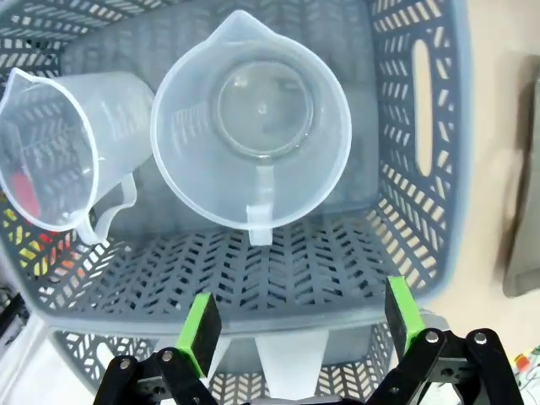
Operator: Could you estimate how far point (147,177) is from the camera? (in millimeters) A rough figure will do.
Robot: 264 mm.
Operator: How far off is point (139,379) from whoever took this picture? (in millimeters) A rough figure will do.
Robot: 89 mm.
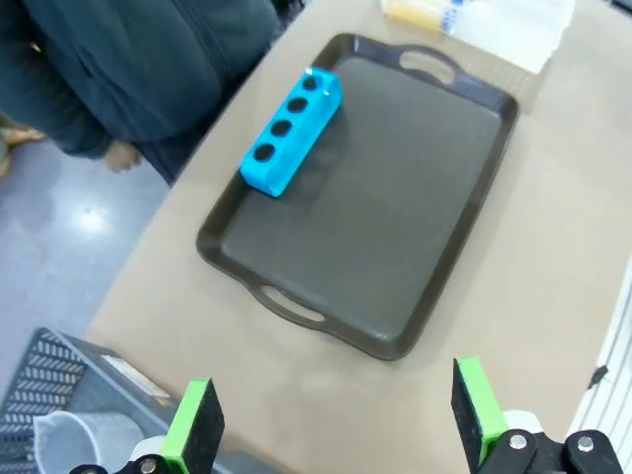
Operator: Could you estimate how far point (79,135) is from the camera? (in millimeters) A rough figure will do.
Robot: 596 mm.
Operator: How far off is point (604,352) from whoever took this picture? (in millimeters) A rough figure will do.
Robot: 536 mm.
